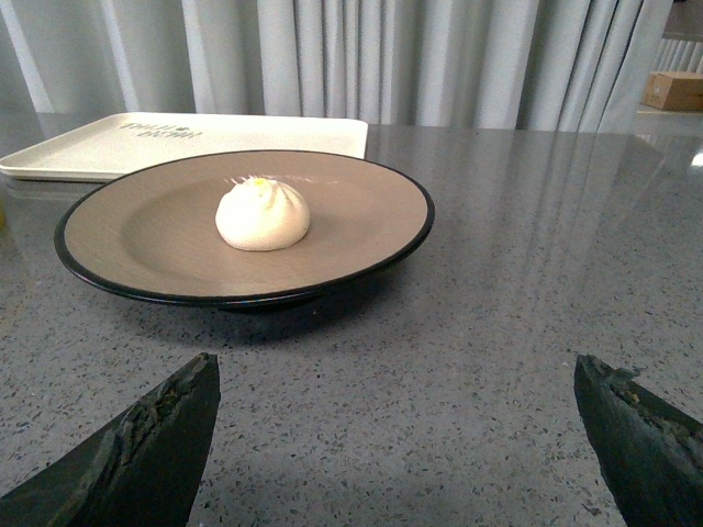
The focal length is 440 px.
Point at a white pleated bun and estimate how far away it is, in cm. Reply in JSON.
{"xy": [261, 214], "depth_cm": 25.8}
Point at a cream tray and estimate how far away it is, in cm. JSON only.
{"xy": [100, 148], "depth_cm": 55.2}
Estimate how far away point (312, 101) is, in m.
0.685
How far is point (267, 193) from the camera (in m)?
0.262
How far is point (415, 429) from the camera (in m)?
0.186
